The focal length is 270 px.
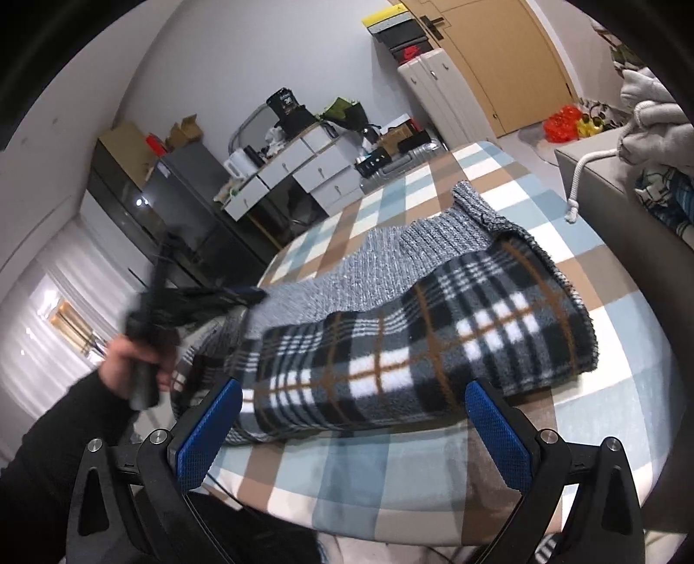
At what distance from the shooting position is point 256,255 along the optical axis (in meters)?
1.906

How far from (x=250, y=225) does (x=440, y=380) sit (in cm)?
204.5

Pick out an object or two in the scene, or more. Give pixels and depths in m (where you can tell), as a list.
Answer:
- silver suitcase (391, 169): 1.169 m
- wooden door (499, 57)
- dangling white cord (575, 178)

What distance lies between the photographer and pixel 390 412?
16.5 cm

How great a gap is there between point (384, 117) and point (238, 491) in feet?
6.351

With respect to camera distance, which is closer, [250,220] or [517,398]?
[517,398]

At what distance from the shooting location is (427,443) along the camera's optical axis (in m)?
0.175

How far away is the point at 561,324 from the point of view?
4.58 inches

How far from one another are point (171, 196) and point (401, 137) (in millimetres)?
1664

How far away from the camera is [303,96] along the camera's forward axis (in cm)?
142.4

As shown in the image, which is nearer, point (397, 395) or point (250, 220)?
point (397, 395)

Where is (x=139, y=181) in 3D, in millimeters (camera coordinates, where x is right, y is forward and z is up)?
(-1829, 1544, 992)

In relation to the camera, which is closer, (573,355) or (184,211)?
(573,355)

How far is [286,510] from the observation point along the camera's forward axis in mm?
188

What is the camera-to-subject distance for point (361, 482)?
0.587 ft

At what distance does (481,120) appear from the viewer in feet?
3.424

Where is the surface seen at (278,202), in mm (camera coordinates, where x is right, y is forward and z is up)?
(-585, 1919, 741)

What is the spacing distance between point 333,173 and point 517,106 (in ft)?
4.552
